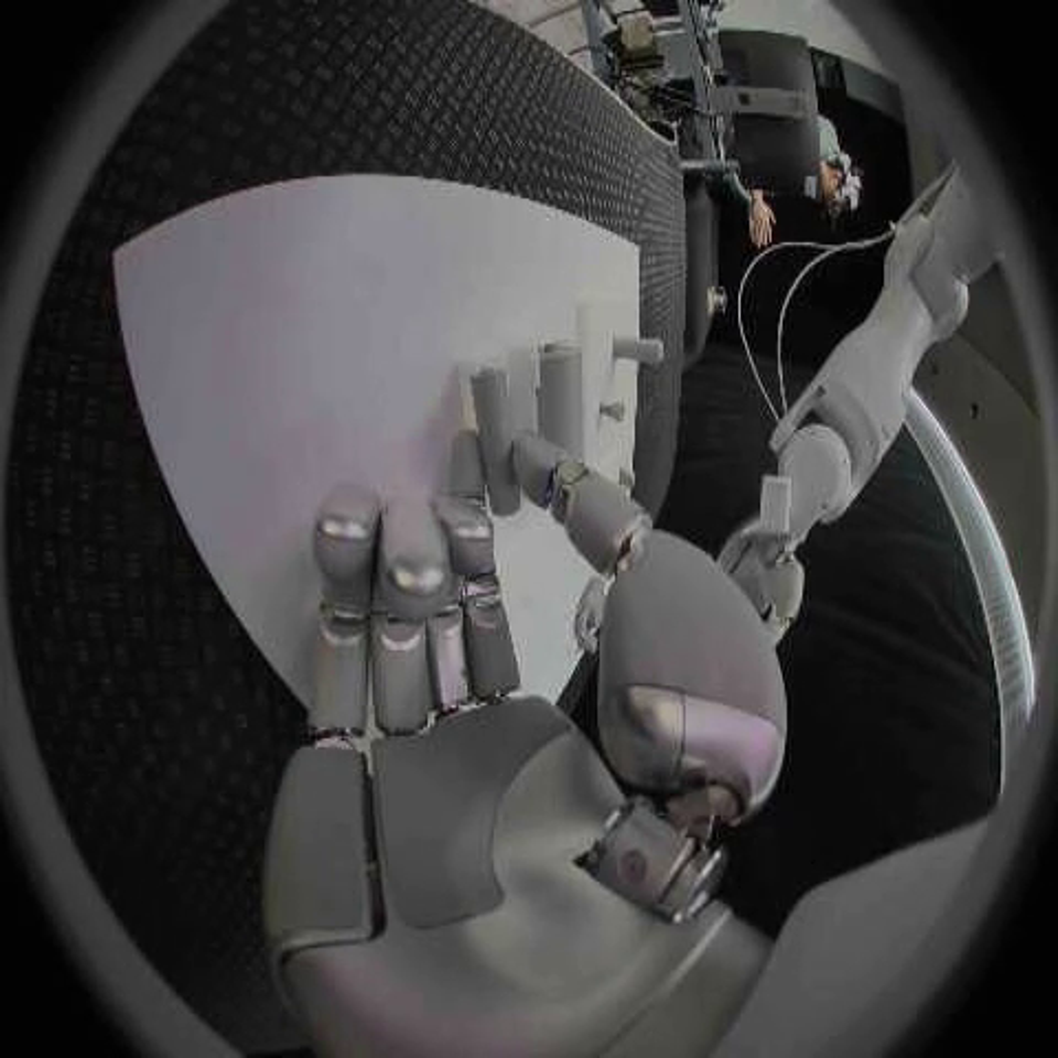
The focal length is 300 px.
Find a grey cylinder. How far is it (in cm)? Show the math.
Location: (560, 397)
Opposite edges: (538, 400), (583, 400)
Apparent size = 583 − 538 = 45 px
Actual size ≈ 2.5 cm
Distance from the camera = focal length × actual size ÷ apparent size = 300 × 2.5 ÷ 45 = 16.7 cm
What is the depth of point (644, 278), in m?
0.308
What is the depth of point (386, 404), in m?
0.106
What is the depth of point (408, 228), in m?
0.091
